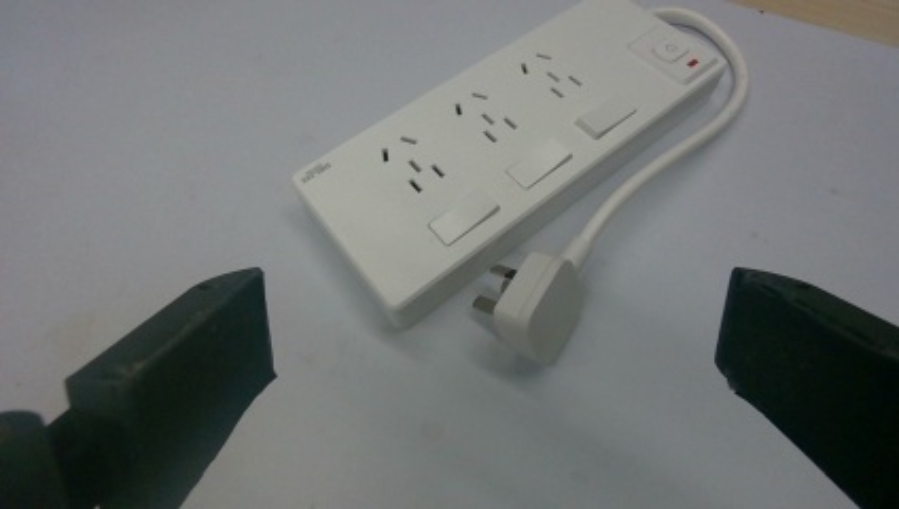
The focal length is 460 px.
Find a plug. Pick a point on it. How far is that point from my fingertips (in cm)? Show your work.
Where the fingertips would meet: pixel (484, 289), depth ≈ 11.2 cm
Plug: pixel (535, 312), depth ≈ 16.6 cm
Ahead = object depth - fingertip depth = 16.6 - 11.2 = 5.4 cm
Right of the fingertips ≈ 2.3 cm
Down from the fingertips ≈ 1.2 cm
Straight-line distance = √(ahead² + right² + down²) = √(5.4² + 2.3² + 1.2²) = 6.0 cm
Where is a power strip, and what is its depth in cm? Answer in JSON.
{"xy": [429, 196], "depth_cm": 20.3}
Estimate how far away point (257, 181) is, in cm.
24.2
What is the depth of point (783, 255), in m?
0.208
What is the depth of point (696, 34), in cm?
27.6
